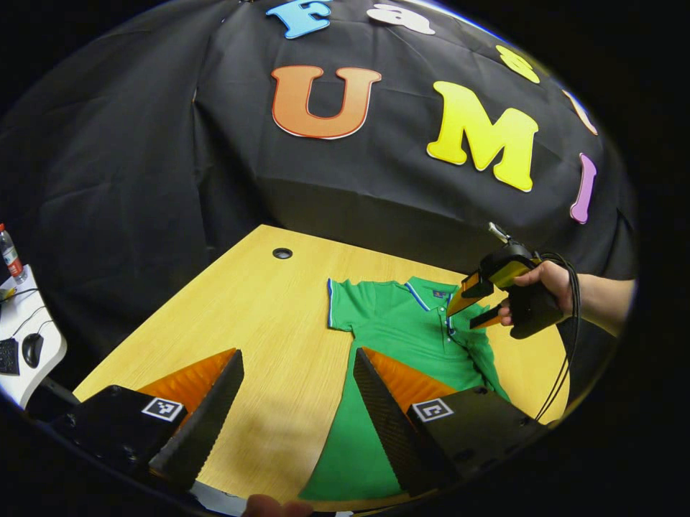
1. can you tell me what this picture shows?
it's a wide-angle view of a green polo shirt lying on a wooden table, with an open gripper in front, a hand holding another gripper on the right, and colorful letters on a black backdrop.
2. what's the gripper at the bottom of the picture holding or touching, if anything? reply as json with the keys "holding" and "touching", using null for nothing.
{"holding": null, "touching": null}
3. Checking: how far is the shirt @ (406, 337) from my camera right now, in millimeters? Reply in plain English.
The shirt @ (406, 337) sits about 391 millimetres away.
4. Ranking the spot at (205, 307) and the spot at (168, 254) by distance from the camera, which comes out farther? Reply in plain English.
It's the spot at (168, 254).
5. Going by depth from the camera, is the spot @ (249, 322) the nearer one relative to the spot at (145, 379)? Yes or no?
No
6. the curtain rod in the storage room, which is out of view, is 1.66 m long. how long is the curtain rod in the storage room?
the curtain rod is 1.66 m long.
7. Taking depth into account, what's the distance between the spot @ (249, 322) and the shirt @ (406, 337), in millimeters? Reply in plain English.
~283 millimetres
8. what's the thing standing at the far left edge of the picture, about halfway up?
it's a plastic bottle with a red label.
